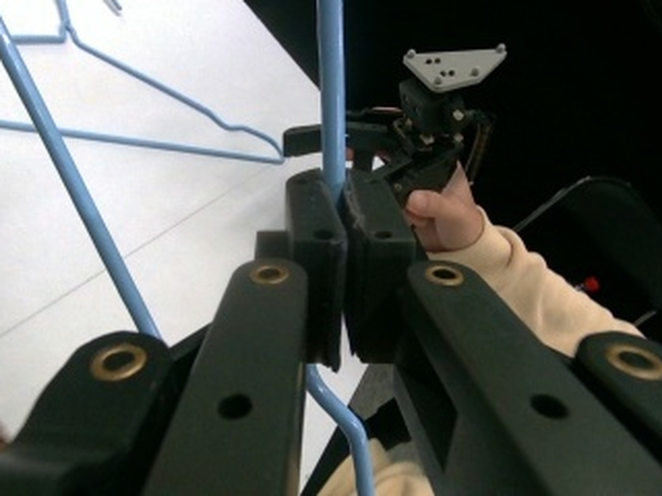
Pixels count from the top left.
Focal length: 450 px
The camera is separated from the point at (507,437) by 50 millimetres.
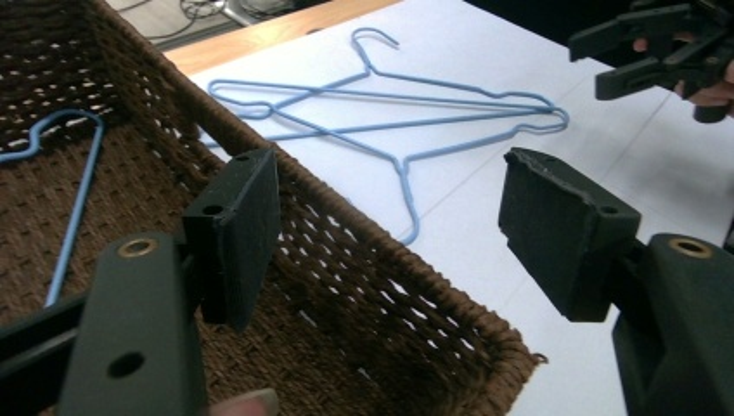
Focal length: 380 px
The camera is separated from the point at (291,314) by 244 millimetres.
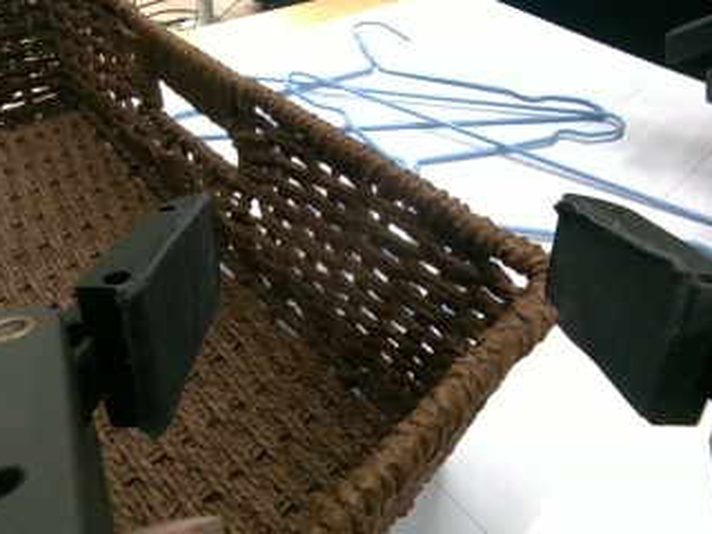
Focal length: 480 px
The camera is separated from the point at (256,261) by 243 millimetres.
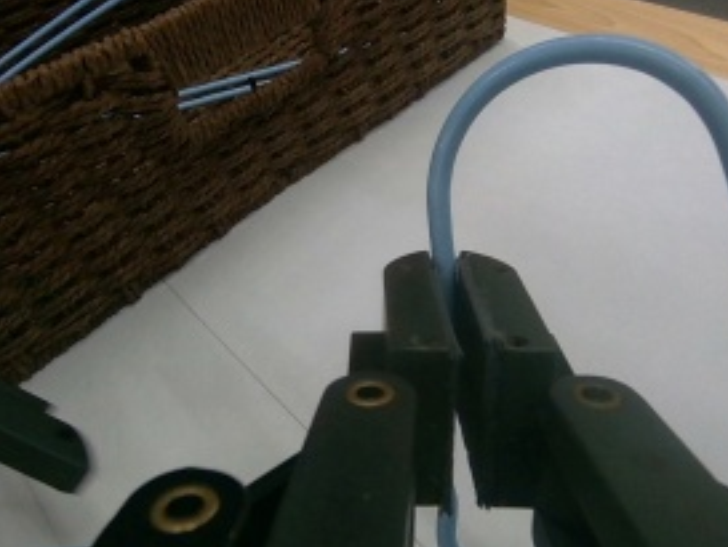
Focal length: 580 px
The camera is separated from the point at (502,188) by 294 millimetres.
